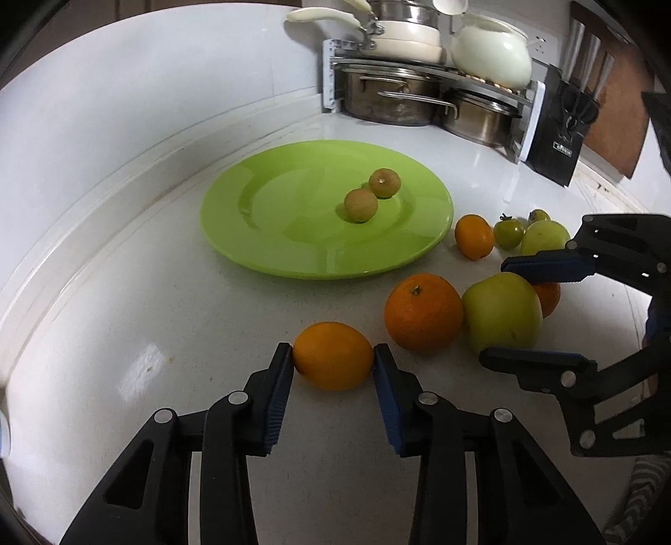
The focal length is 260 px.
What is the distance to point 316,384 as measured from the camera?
10.9 centimetres

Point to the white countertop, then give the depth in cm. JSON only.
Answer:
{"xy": [126, 302], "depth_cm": 15.6}

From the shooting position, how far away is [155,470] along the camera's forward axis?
0.04 meters

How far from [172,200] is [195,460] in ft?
0.89

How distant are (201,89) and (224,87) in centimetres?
4.0

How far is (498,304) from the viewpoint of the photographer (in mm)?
103

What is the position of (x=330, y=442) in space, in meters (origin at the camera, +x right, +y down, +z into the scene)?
(-0.001, 0.075, 0.105)

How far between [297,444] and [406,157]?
0.28m

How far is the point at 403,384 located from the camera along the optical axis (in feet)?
0.28

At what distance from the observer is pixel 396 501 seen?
0.09 metres

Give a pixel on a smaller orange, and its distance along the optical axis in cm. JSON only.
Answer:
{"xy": [474, 236], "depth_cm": 16.5}

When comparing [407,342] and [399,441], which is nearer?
[399,441]

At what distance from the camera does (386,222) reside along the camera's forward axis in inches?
7.82

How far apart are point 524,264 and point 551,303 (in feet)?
0.14

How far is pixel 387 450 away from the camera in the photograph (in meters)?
0.10

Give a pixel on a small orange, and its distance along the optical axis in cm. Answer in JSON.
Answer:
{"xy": [331, 356], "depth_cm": 10.4}

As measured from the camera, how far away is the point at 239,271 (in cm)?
17.5

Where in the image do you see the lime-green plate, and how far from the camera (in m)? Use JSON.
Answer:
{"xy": [269, 218], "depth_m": 0.204}

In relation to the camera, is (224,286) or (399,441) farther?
(224,286)

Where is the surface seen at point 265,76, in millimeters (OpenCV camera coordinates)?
(-110, -337, 306)

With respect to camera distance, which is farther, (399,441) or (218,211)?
(218,211)
